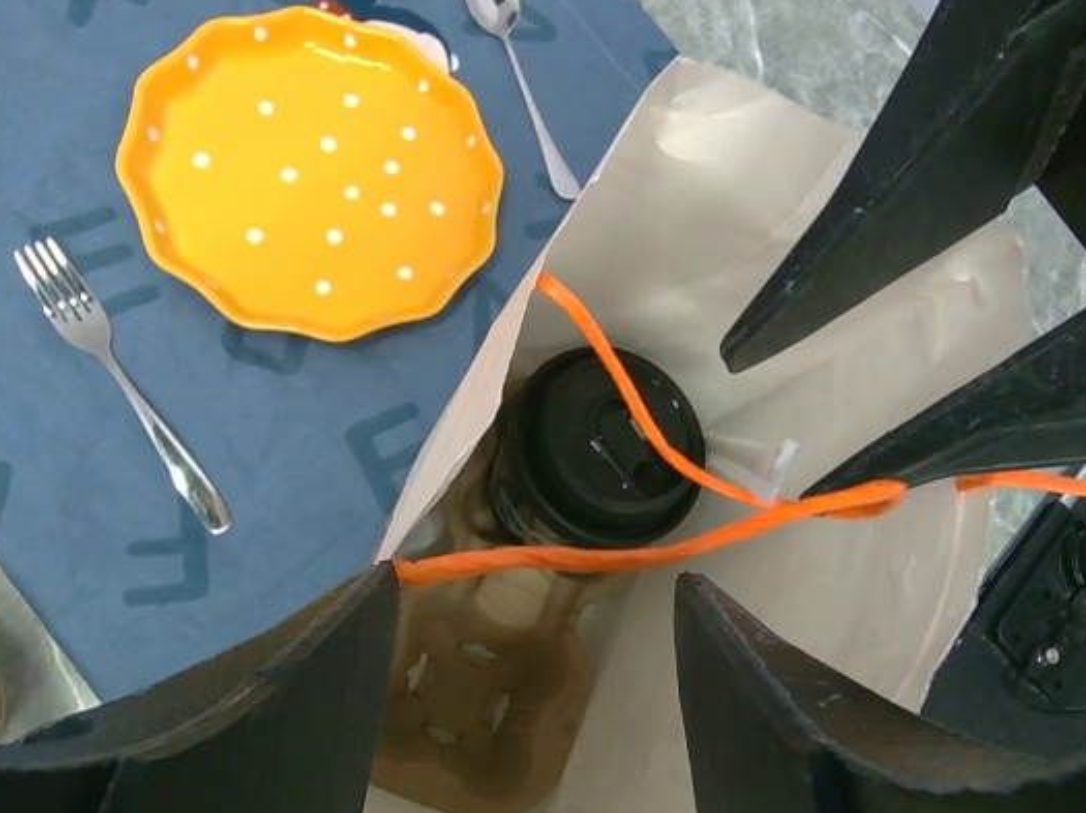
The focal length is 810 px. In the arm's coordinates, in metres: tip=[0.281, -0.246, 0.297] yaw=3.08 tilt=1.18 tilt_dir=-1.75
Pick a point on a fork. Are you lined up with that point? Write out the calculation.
Fork: pixel (69, 303)
Where the gripper would land if lowered straight down: (403, 672)
Error right in the picture: about -0.177 m
Error up in the picture: about 0.172 m
Picture right, in the arm's axes = (cos(yaw), sin(yaw)) = (cos(3.08), sin(3.08)) = (-0.998, 0.062)
Picture up, in the arm's axes = (-sin(yaw), cos(yaw)) = (-0.062, -0.998)
Move = error right * picture right + error up * picture up = -0.177 * (-0.998, 0.062) + 0.172 * (-0.062, -0.998) = (0.166, -0.183) m
Goal = tip + move = (0.281, -0.246) + (0.166, -0.183) = (0.447, -0.429) m
Length of the move = sqrt(0.166^2 + (-0.183)^2) = 0.247 m
Lined up (within 0.02 m)? 0.247 >= 0.02, so no
